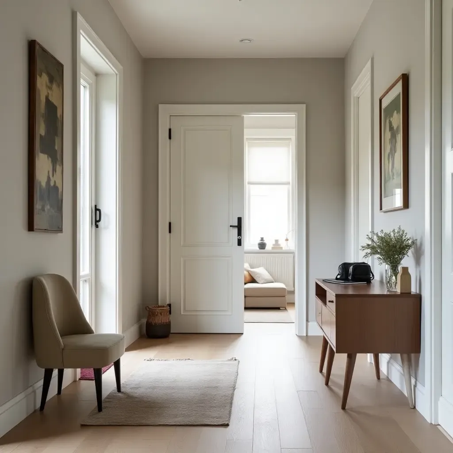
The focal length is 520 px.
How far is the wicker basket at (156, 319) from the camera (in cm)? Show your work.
Edge pixels: (158, 305), (158, 338)
Actual size ≈ 32.0 cm
Size in pixels = 338 - 305 = 33 px
Distance from the camera = focal length × actual size / size in pixels = 520 × 32.0 / 33 = 504.2 cm
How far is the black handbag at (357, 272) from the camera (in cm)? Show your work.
Edge pixels: (335, 276), (374, 278)
Actual size ≈ 26.1 cm
Size in pixels = √((374 - 335)² + (278 - 276)²) = 39 px
Distance from the camera = focal length × actual size / size in pixels = 520 × 26.1 / 39 = 348.0 cm
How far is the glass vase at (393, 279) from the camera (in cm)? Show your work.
Edge pixels: (392, 264), (390, 290)
Actual size ≈ 15.8 cm
Size in pixels = √((392 - 390)² + (290 - 264)²) = 26 px
Distance from the camera = focal length × actual size / size in pixels = 520 × 15.8 / 26 = 316.0 cm
